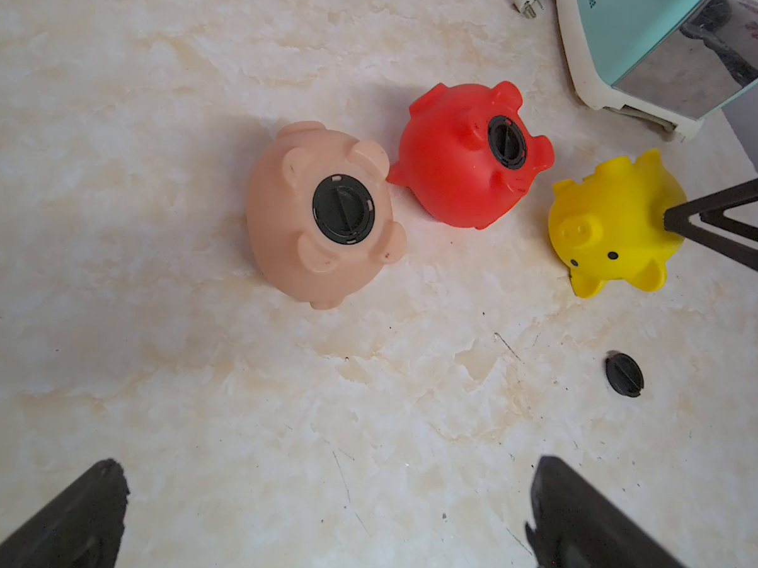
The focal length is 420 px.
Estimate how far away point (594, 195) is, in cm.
38.0
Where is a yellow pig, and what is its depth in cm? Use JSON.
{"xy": [606, 216], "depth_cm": 37.1}
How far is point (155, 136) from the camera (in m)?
0.36
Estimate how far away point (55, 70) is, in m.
0.35
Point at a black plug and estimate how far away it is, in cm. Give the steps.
Pixel: (343, 208)
Opposite edges: (327, 177), (360, 242)
Size in pixels = sqrt((360 - 327)^2 + (242 - 177)^2) = 73 px
Real size ≈ 4.4 cm
Depth = focal length * real size / size in pixels = 420 * 4.4 / 73 = 25.3 cm
